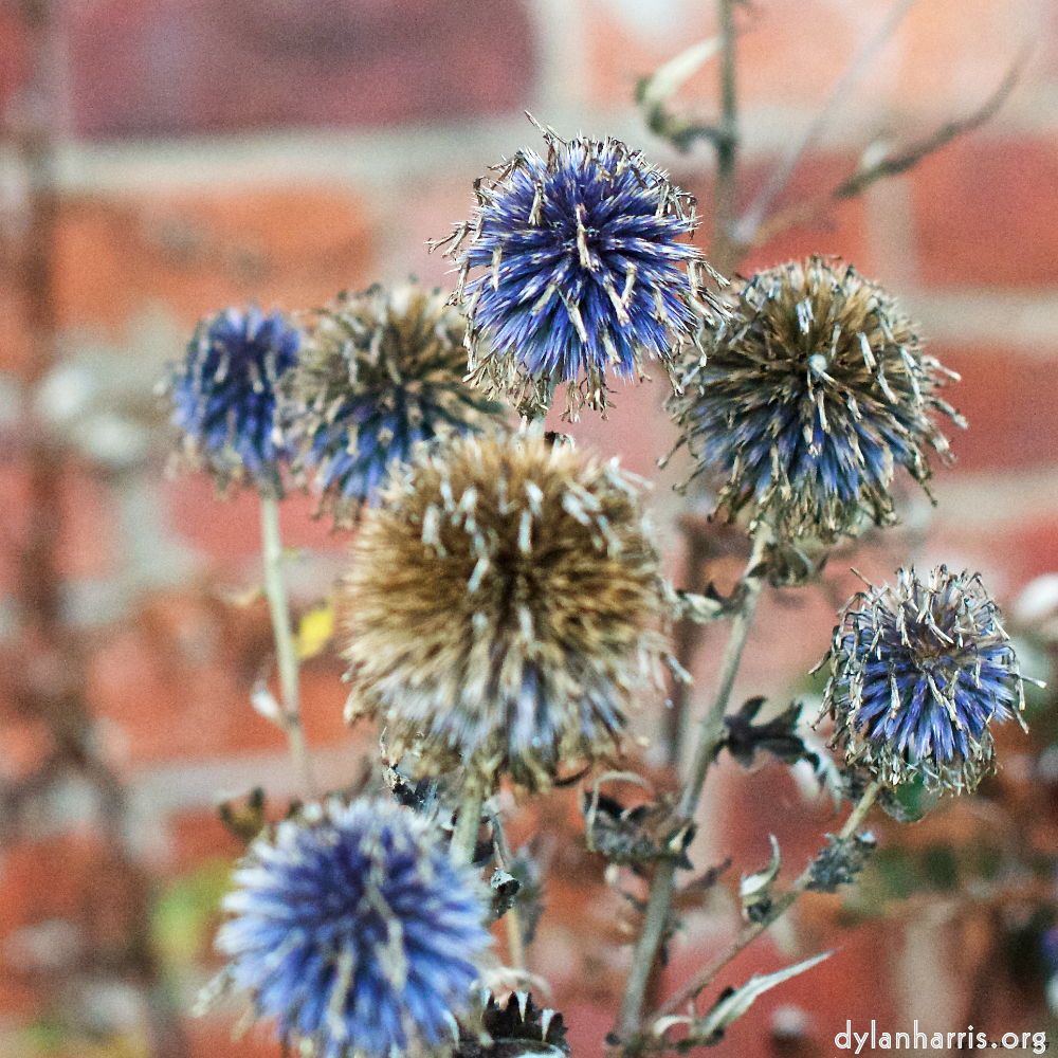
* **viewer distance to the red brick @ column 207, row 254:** 58.6 cm.
